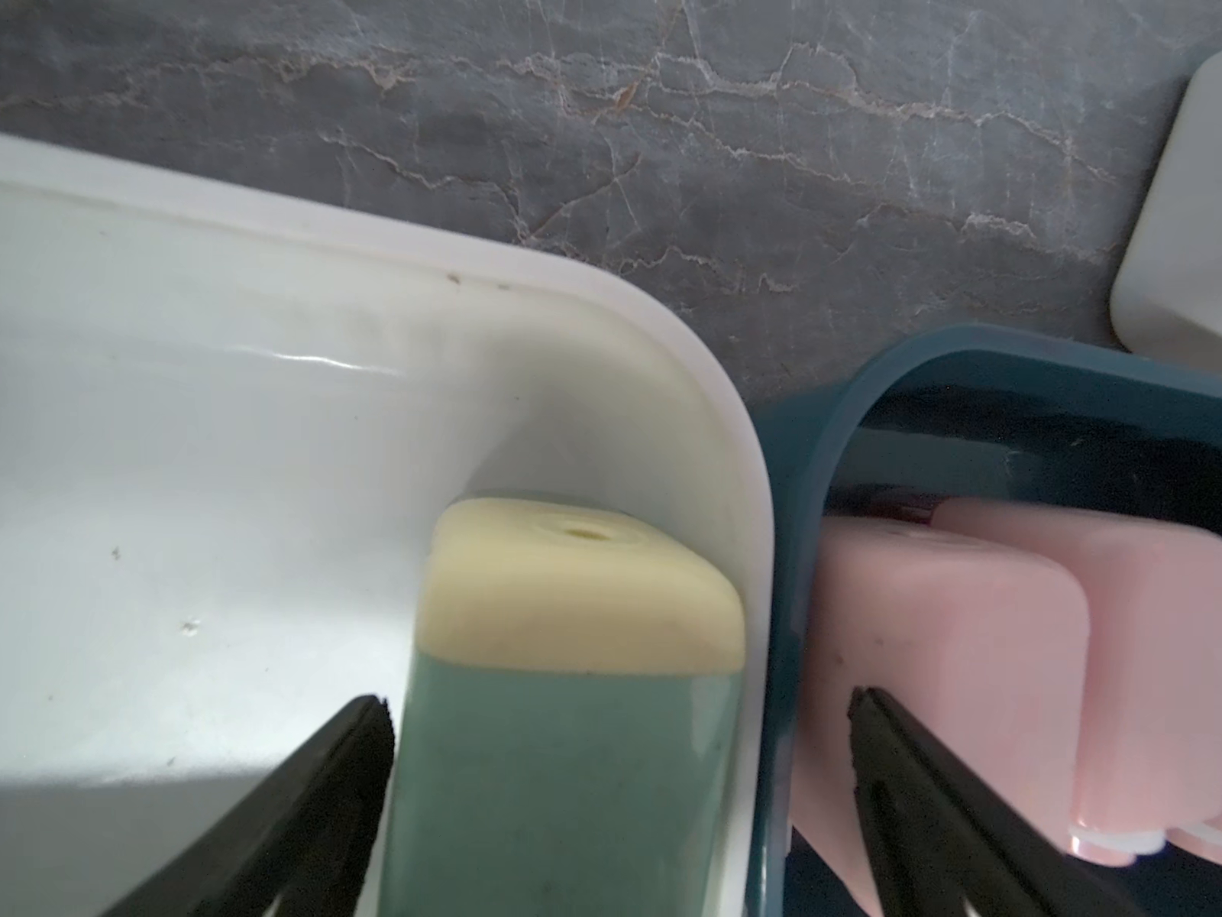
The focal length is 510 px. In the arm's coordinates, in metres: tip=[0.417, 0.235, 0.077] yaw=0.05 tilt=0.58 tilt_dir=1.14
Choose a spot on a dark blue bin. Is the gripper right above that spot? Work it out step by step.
Dark blue bin: pixel (1123, 415)
Going straight down, the gripper lands at: (619, 737)
Error right in the picture ≈ 0.171 m
Error up in the picture ≈ 0.064 m
Picture right, in the arm's axes = (cos(yaw), sin(yaw)) = (cos(0.05), sin(0.05)) = (0.999, 0.050)
Picture up, in the arm's axes = (-sin(yaw), cos(yaw)) = (-0.050, 0.999)
Move = error right × picture right + error up × picture up = 0.171 × (0.999, 0.050) + 0.064 × (-0.050, 0.999) = (0.168, 0.072) m
Target = tip + move = (0.417, 0.235) + (0.168, 0.072) = (0.585, 0.307) m
Length of the move = √(0.168² + 0.072²) = 0.183 m
Lined up (within 0.02 m)? 0.183 ≥ 0.02, so no
